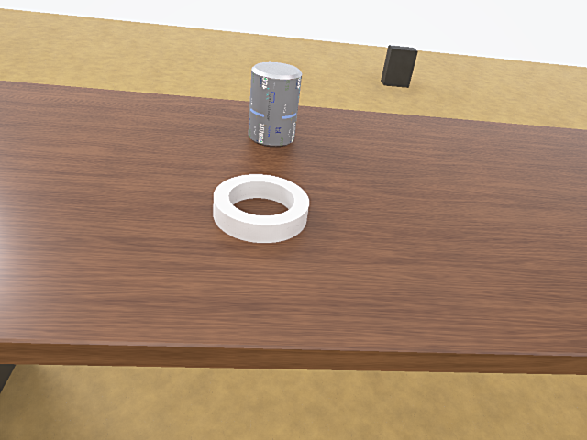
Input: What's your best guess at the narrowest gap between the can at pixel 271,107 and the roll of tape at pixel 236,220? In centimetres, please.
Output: 13.2
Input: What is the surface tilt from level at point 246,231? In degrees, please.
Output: 90
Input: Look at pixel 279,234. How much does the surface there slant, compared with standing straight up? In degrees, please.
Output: 0
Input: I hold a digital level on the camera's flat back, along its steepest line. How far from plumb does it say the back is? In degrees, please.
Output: 34
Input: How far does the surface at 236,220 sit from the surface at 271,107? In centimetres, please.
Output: 24.1
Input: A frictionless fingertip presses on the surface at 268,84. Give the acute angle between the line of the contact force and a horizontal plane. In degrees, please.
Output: 0
